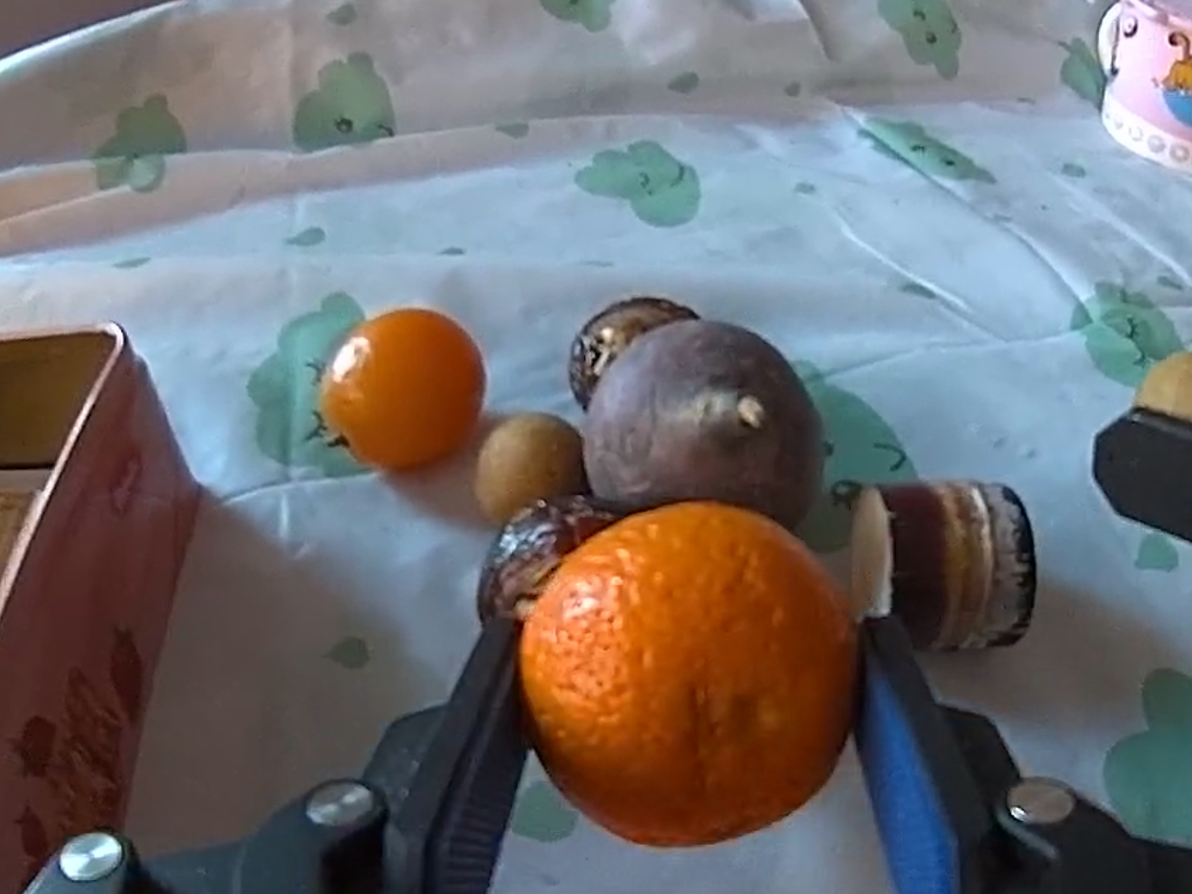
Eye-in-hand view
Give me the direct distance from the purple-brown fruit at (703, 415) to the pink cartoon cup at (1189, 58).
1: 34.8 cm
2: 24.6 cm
1
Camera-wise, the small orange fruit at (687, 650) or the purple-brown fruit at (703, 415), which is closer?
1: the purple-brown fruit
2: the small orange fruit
2
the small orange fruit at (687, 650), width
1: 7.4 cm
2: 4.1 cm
2
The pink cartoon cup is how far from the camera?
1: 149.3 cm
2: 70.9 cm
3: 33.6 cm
3
